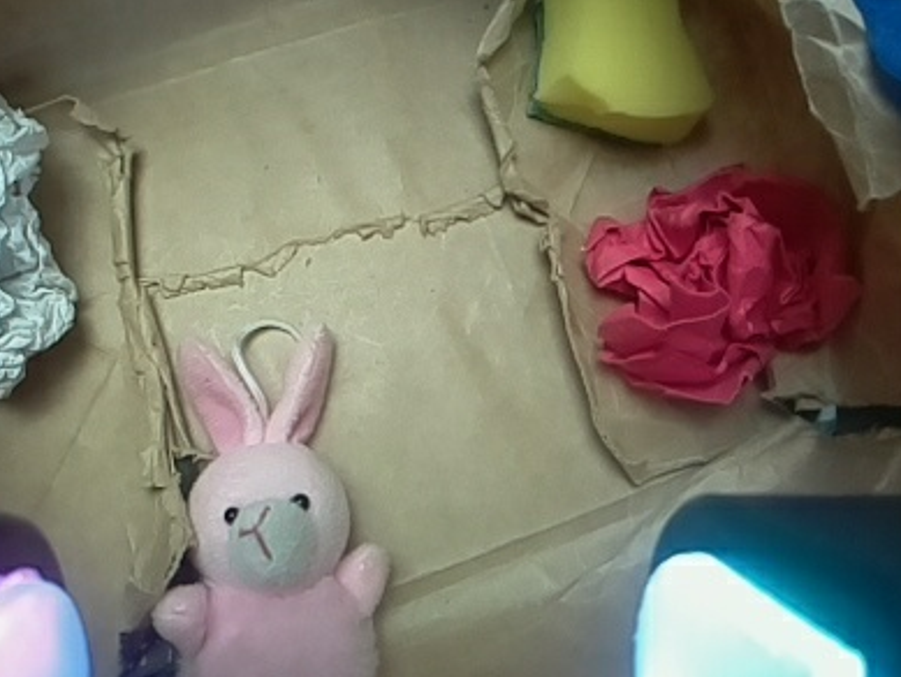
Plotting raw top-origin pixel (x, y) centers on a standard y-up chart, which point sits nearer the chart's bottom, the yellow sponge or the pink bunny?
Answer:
the yellow sponge
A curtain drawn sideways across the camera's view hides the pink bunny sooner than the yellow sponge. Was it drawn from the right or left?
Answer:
left
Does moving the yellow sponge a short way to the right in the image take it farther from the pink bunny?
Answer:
yes
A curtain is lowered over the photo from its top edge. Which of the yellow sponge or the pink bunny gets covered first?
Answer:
the yellow sponge
